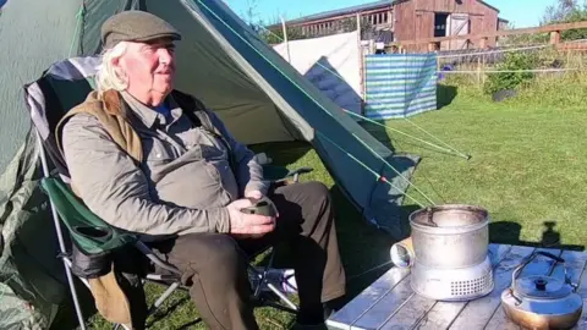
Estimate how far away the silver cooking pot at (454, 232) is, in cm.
166.7
